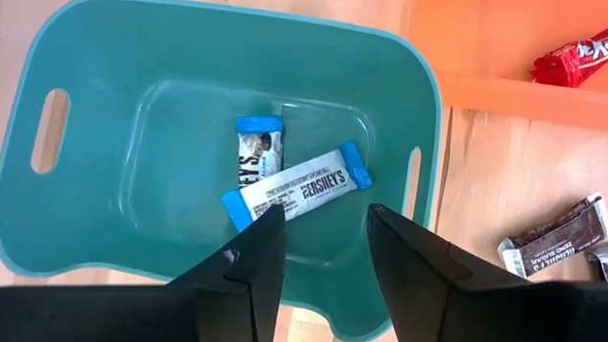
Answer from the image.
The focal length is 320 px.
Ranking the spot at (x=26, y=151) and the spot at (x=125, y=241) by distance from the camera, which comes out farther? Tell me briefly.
Farther: the spot at (x=125, y=241)
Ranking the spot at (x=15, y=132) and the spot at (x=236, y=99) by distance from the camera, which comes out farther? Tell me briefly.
Farther: the spot at (x=236, y=99)
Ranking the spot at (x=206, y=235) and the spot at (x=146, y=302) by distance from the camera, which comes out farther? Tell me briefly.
Farther: the spot at (x=206, y=235)
